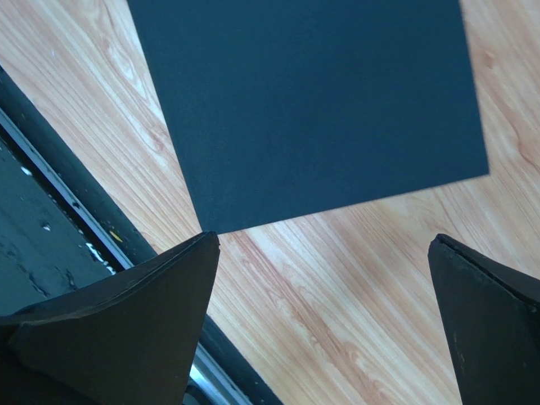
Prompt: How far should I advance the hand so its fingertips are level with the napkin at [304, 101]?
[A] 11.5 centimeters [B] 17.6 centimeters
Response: A

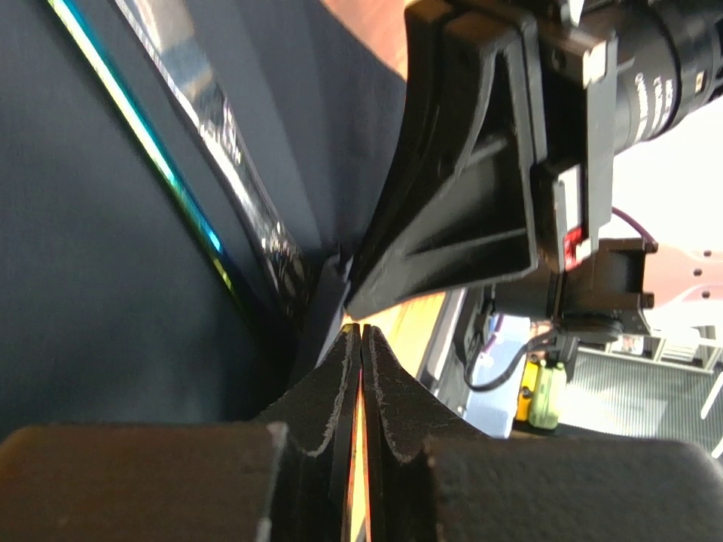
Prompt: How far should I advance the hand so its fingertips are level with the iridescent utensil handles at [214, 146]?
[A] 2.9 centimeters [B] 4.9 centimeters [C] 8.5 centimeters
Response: A

